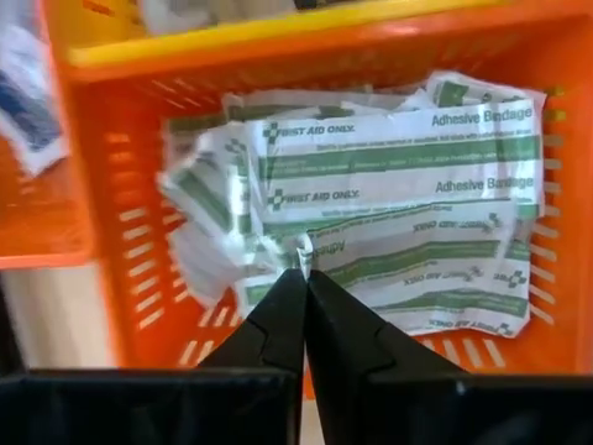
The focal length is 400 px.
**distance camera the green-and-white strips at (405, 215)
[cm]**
12.4 centimeters

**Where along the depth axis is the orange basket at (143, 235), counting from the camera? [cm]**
15.0 centimeters

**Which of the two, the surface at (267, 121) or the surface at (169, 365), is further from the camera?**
the surface at (169, 365)

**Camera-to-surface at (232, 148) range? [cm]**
12.6 centimeters

